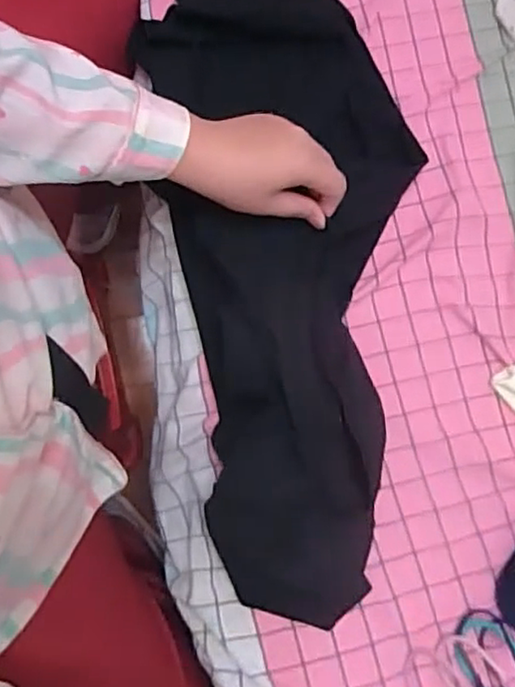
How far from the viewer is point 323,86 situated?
1.943 feet

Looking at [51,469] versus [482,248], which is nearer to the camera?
[51,469]

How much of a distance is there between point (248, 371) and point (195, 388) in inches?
2.47

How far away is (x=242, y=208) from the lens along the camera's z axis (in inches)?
19.74

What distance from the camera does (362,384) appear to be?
0.576m

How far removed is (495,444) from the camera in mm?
661

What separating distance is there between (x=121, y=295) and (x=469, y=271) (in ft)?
2.079

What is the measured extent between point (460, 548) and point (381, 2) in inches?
21.77

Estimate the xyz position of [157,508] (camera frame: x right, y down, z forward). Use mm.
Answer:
(-104, 163, 676)

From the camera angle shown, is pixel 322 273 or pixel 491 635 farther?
pixel 491 635

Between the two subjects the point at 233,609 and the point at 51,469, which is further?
the point at 233,609

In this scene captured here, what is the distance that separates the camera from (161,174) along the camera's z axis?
0.463 m

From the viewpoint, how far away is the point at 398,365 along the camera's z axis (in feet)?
2.143

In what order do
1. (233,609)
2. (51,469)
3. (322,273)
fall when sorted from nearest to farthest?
(51,469) < (322,273) < (233,609)

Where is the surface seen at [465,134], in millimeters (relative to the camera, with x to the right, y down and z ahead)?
(214, -220, 660)

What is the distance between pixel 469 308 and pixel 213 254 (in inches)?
10.48

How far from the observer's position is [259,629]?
0.621 meters

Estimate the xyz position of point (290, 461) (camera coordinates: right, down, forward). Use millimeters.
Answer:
(26, 97, 585)

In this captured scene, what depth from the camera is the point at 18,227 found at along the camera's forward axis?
1.525ft

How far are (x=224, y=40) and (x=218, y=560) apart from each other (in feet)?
1.627

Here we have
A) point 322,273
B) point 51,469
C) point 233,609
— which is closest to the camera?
point 51,469

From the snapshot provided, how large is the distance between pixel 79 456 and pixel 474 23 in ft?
1.945

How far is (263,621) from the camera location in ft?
2.038
